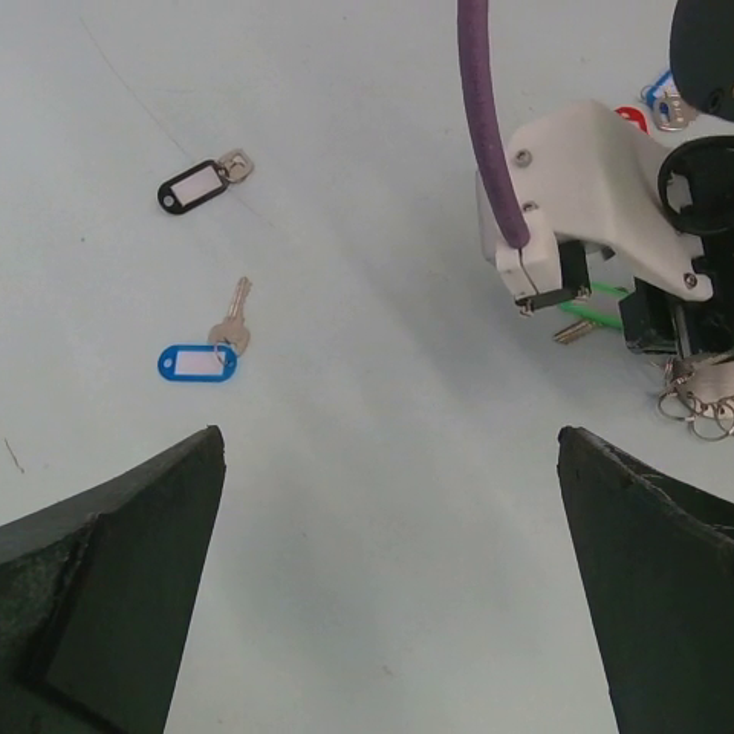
**Is it false that the silver key at x=228, y=332 sits right of the photo's centre? Return JSON.**
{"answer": "yes"}

**If a spotlight crossed the photo starting at the right edge, would it light the silver key at x=228, y=332 before or after lighting the centre? Return JSON.**
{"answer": "after"}

**Between the blue tag at x=184, y=363 and the image centre, which has the smaller pixel x-coordinate, the object or the centre? Return JSON.**
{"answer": "the object"}

